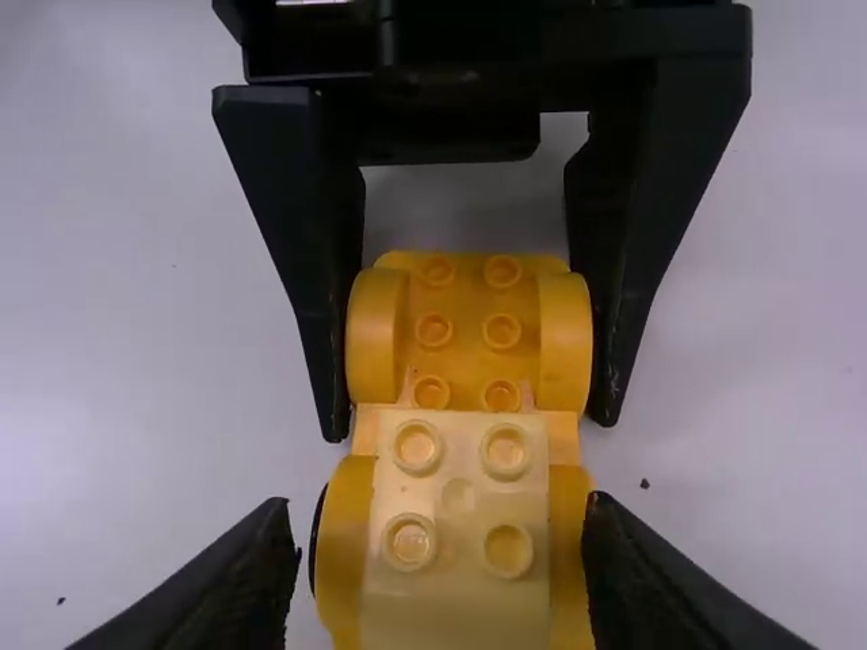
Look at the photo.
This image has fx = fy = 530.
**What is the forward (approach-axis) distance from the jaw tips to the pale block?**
0.6 centimeters

